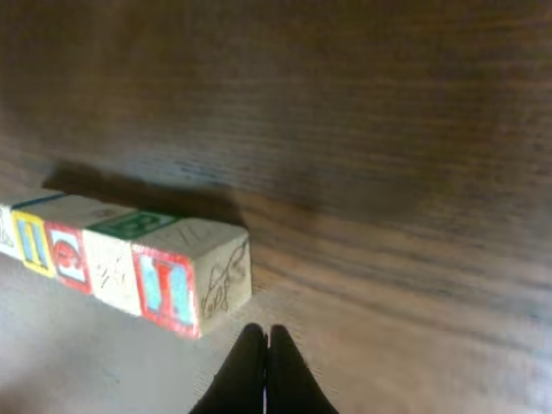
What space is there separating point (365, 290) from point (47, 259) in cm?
13.6

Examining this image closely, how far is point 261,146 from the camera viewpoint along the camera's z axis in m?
0.12

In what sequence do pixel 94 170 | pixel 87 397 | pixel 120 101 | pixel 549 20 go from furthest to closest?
1. pixel 87 397
2. pixel 94 170
3. pixel 120 101
4. pixel 549 20

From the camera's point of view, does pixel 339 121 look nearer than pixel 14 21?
Yes

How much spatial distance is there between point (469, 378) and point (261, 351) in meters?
0.07

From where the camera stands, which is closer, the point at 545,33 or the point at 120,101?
the point at 545,33

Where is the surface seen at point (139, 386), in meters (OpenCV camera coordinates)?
(-0.079, 0.105, 0.213)

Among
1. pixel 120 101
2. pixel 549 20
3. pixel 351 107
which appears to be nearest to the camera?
pixel 549 20

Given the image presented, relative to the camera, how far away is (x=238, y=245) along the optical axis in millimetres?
133

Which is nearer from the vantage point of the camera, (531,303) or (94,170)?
(531,303)

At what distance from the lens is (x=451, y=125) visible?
0.09 metres

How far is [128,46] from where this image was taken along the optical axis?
0.476 ft

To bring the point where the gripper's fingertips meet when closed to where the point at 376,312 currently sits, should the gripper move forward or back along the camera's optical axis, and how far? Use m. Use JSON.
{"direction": "forward", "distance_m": 0.024}

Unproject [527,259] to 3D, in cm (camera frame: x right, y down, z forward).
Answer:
(6.1, 1.3, 9.3)

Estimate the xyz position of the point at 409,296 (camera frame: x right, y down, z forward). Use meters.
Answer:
(0.039, 0.026, 0.111)

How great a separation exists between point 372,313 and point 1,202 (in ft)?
0.59

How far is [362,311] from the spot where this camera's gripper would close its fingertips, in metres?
0.04

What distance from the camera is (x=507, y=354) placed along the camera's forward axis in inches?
3.98

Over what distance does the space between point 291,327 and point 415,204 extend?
66 millimetres

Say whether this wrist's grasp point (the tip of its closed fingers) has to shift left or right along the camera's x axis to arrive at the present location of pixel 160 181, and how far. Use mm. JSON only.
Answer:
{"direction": "left", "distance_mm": 45}

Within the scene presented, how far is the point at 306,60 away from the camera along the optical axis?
0.356 feet

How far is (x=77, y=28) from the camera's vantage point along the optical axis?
159 millimetres

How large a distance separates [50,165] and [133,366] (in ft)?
0.40

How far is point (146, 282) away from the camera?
12.6 centimetres

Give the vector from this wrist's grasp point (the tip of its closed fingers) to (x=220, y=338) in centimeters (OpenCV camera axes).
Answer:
(-2.1, 2.3, 6.8)

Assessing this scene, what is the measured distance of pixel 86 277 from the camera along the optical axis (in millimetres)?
146
